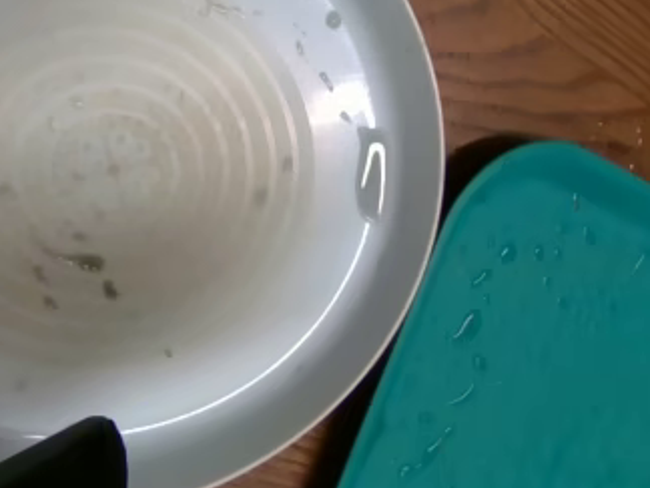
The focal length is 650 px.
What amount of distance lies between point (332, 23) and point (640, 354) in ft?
0.685

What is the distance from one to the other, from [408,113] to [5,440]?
14.8 cm

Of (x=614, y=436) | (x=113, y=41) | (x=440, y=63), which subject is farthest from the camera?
(x=614, y=436)

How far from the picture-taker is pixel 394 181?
0.213m

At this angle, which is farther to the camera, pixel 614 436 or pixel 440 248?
pixel 614 436

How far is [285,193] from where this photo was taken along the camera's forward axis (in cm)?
21.0

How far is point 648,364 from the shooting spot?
29.2 cm

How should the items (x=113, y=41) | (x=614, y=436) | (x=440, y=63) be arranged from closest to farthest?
(x=113, y=41) → (x=440, y=63) → (x=614, y=436)

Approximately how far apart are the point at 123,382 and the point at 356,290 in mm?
75

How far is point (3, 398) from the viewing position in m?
0.198

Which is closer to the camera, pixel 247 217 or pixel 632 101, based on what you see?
pixel 247 217

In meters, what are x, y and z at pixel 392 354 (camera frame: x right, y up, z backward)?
(0.025, -0.040, -0.237)

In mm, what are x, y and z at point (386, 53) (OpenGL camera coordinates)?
(19, 59, -201)

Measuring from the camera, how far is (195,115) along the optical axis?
0.198 m

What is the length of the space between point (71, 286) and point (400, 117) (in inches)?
4.25

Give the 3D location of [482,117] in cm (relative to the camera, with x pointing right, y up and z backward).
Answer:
(5.9, 4.8, -23.8)

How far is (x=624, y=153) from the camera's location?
265mm

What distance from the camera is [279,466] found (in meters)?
0.241

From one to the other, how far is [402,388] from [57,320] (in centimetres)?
11.9

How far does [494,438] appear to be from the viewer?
0.878 ft

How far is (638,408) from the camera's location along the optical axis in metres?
0.295

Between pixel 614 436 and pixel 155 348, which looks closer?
pixel 155 348
